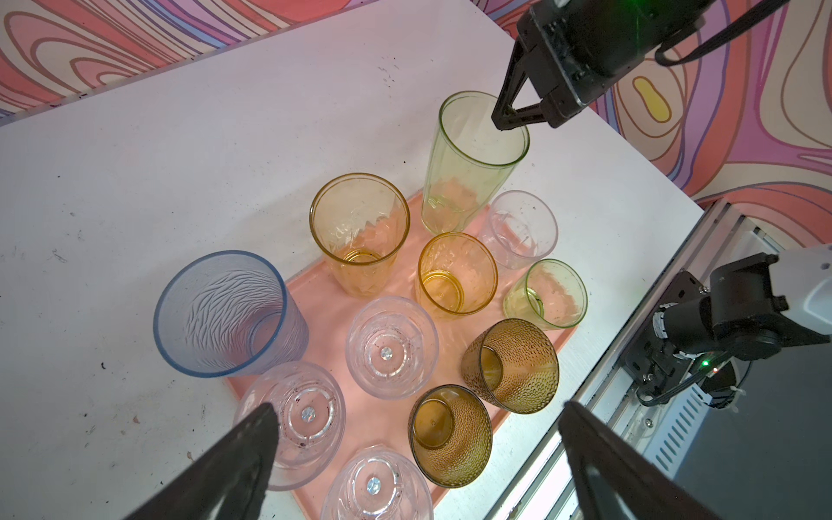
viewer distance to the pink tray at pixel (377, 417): 311 millimeters.
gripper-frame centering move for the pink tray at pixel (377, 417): Left 43 millimeters, then down 197 millimeters.
